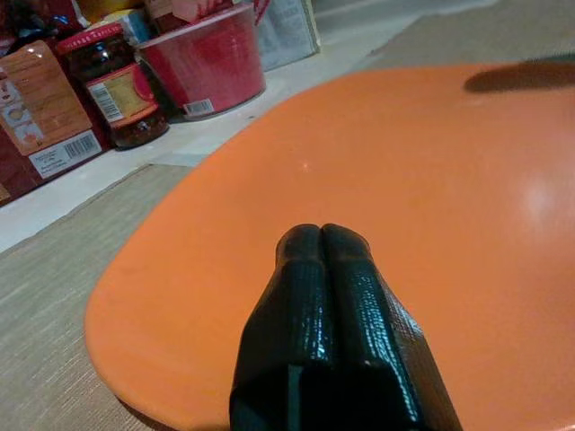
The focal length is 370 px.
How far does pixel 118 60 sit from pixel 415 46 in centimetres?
29.9

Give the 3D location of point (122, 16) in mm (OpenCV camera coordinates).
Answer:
(-185, -220, 396)

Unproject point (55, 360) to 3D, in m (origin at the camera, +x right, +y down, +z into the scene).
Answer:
(-0.092, 0.056, 0.141)

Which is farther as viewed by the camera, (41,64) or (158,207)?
(41,64)

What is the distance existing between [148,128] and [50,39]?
0.392ft

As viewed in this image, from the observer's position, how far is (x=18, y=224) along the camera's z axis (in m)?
0.294

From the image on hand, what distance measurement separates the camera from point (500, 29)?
1.112 feet

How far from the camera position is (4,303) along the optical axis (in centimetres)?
19.1

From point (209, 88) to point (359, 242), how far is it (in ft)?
1.095

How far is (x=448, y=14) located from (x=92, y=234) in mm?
469

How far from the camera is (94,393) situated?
4.72 inches

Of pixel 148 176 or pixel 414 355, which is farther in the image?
pixel 148 176

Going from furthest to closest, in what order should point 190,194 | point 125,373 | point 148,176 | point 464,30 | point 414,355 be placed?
point 464,30 > point 148,176 > point 190,194 > point 125,373 > point 414,355

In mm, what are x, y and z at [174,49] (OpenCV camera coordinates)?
(-112, -160, 347)

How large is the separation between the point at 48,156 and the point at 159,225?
25.1 cm

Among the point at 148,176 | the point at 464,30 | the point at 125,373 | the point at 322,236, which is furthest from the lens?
the point at 464,30

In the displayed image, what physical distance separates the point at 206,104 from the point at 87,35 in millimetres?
120

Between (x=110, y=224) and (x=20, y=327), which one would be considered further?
(x=110, y=224)

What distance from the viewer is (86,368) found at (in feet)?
0.431

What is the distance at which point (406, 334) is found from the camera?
0.206ft

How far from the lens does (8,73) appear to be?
0.324 metres

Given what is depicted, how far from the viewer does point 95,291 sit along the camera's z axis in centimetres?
15.2

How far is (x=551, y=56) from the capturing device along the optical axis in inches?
9.78
